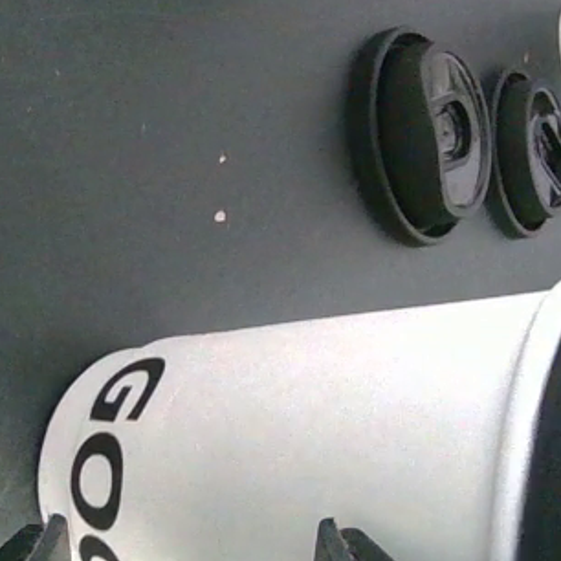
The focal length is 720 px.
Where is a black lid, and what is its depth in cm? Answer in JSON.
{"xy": [417, 118], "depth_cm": 26.1}
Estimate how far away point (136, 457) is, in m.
0.133
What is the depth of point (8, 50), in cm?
16.3
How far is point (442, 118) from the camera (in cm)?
28.2
